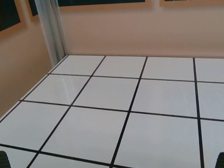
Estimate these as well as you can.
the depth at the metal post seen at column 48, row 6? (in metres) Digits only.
0.504
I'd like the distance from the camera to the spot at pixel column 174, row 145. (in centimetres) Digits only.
26.6
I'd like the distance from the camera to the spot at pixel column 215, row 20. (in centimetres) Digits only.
44.8
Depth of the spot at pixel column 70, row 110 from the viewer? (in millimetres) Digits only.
349
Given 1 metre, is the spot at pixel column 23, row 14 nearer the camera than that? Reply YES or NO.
YES
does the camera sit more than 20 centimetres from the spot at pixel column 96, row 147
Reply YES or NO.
YES
